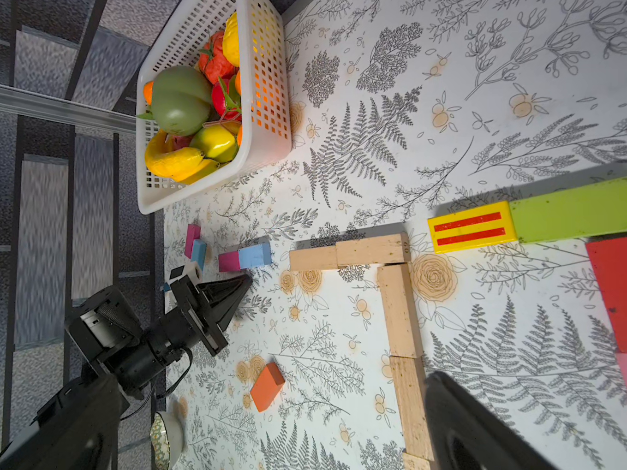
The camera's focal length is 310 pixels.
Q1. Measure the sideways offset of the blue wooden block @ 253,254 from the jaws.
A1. Left by 1.0 inches

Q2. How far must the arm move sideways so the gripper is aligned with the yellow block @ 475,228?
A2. Right by 6.2 inches

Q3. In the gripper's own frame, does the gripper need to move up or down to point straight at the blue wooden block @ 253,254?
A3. Down

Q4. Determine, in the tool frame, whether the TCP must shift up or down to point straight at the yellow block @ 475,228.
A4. Down

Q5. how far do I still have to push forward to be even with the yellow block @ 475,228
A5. 5.9 inches

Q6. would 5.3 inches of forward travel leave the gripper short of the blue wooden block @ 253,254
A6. Yes

